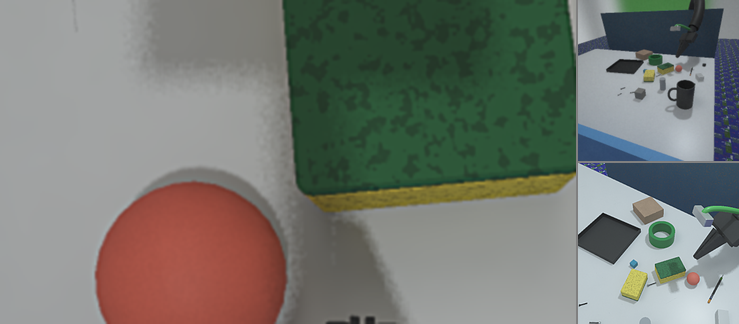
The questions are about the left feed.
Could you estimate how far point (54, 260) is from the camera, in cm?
24.3 centimeters
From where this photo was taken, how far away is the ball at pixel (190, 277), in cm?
19.4 centimeters
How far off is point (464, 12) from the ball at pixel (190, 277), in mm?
78 millimeters
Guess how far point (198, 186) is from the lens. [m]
0.210 meters
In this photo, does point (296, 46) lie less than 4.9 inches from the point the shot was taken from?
nope
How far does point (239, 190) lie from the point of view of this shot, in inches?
9.4 inches
